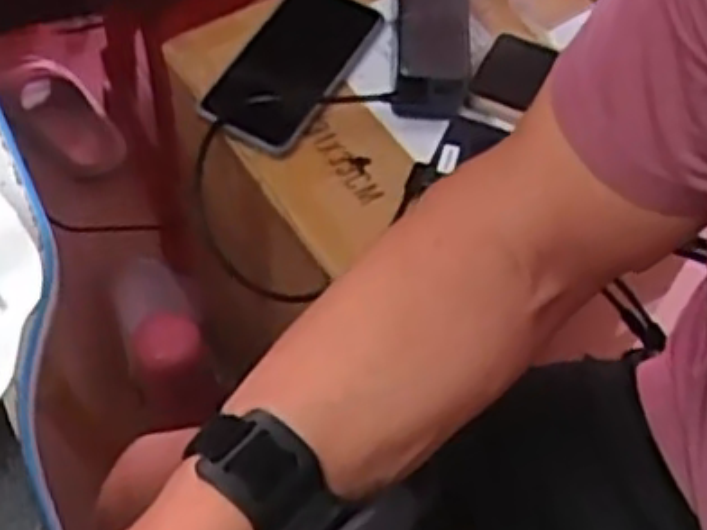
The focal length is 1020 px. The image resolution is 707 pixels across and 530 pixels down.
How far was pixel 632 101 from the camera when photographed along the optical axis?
0.363 m

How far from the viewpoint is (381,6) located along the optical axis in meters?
0.827

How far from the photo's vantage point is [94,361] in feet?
3.572

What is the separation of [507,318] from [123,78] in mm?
975

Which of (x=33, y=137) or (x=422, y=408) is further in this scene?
(x=33, y=137)

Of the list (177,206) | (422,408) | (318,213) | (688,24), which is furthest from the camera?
(177,206)

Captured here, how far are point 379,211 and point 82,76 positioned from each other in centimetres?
85.1

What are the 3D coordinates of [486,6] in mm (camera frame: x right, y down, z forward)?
(105, -205, 818)

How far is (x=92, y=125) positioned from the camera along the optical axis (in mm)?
1332

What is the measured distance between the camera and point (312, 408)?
1.260 ft

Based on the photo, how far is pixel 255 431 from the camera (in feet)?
1.233

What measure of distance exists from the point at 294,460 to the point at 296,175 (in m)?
0.397

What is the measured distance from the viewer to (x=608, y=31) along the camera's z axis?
37.5 centimetres

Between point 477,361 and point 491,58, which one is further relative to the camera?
point 491,58

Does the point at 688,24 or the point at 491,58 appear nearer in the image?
the point at 688,24

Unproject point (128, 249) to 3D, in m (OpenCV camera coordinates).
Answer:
(-0.251, -0.017, 1.143)

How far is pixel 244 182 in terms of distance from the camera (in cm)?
74.6

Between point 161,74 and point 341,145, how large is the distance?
13.75 inches

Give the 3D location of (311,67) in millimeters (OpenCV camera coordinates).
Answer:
(-34, -157, 823)

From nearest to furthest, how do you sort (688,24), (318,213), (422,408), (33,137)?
(688,24)
(422,408)
(318,213)
(33,137)

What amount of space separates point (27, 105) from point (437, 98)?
0.805 metres

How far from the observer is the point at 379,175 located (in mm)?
743

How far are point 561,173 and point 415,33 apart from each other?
0.371 meters
